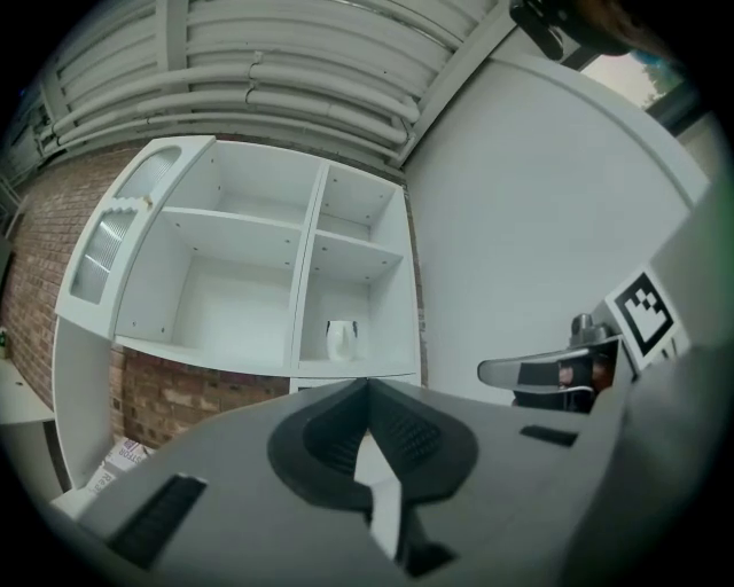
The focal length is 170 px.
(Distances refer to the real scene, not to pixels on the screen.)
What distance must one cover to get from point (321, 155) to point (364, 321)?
1.124 metres

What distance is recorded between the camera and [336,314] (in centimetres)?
61.1

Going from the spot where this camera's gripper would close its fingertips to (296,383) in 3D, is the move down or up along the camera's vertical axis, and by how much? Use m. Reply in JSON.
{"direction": "down", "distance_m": 0.116}

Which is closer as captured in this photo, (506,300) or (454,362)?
(506,300)

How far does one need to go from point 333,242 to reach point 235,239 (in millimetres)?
273

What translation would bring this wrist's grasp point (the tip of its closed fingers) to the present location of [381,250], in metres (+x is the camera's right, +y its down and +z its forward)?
(0.030, -0.173, 0.359)

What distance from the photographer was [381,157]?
1210 mm

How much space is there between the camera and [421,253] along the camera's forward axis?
97.2 centimetres

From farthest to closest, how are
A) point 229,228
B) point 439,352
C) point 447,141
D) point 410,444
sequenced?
point 447,141 → point 439,352 → point 229,228 → point 410,444

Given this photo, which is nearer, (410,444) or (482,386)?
(410,444)

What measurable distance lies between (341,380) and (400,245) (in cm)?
41.3

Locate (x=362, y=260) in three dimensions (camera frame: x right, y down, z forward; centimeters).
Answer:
(-1.4, -10.1, 52.3)

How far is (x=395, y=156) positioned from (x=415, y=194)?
30.2 centimetres

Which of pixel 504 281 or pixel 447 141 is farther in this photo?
pixel 447 141

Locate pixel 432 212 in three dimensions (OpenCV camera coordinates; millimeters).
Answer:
(380, -473, 918)

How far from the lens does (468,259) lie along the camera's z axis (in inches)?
27.16

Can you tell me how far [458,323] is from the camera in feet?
2.284

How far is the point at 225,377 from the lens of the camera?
45.3 centimetres

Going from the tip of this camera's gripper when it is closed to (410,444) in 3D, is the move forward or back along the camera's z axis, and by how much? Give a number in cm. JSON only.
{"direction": "back", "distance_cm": 4.5}

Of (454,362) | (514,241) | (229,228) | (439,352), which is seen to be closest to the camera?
(229,228)

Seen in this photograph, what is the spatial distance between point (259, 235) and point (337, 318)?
1.196ft

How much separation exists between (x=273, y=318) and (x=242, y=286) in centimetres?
15.2

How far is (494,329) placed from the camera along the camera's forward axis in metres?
0.549

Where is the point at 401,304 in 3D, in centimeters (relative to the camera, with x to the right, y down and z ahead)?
(9.6, 3.0, 47.9)

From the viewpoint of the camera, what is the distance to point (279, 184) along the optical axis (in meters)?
0.560

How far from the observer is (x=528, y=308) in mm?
451

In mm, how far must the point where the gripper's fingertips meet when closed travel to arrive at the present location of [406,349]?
346
